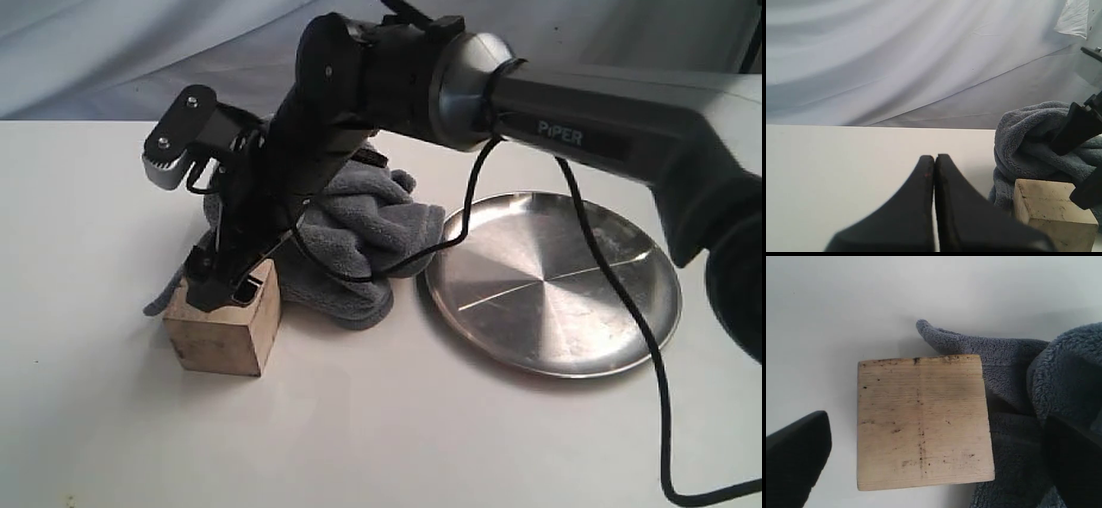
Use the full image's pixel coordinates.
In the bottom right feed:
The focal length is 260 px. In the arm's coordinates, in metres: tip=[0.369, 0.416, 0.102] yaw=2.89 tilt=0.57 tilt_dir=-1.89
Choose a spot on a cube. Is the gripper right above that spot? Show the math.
Cube: pixel (923, 421)
Where the gripper would land: (932, 440)
Offset right in the picture: about -0.006 m
Offset up in the picture: about 0.011 m
Picture right, in the arm's axes = (cos(yaw), sin(yaw)) = (cos(2.89), sin(2.89)) = (-0.969, 0.249)
Picture up, in the arm's axes = (-sin(yaw), cos(yaw)) = (-0.249, -0.969)
Move = offset right * picture right + offset up * picture up = -0.006 * (-0.969, 0.249) + 0.011 * (-0.249, -0.969) = (0.003, -0.012) m
Target = tip + move = (0.369, 0.416) + (0.003, -0.012) = (0.372, 0.404) m
Length of the move = sqrt(0.003^2 + (-0.012)^2) = 0.012 m
Lined up (within 0.02 m)? 0.012 < 0.02, so yes
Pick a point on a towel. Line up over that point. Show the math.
Towel: pixel (1018, 376)
Where the gripper would land: (932, 440)
Offset right in the picture: about 0.069 m
Offset up in the picture: about 0.048 m
Picture right, in the arm's axes = (cos(yaw), sin(yaw)) = (cos(2.89), sin(2.89)) = (-0.969, 0.249)
Picture up, in the arm's axes = (-sin(yaw), cos(yaw)) = (-0.249, -0.969)
Move = offset right * picture right + offset up * picture up = 0.069 * (-0.969, 0.249) + 0.048 * (-0.249, -0.969) = (-0.079, -0.029) m
Target = tip + move = (0.369, 0.416) + (-0.079, -0.029) = (0.290, 0.387) m
Length of the move = sqrt((-0.079)^2 + (-0.029)^2) = 0.084 m
Lined up before moving (within 0.02 m)? 0.084 >= 0.02, so no
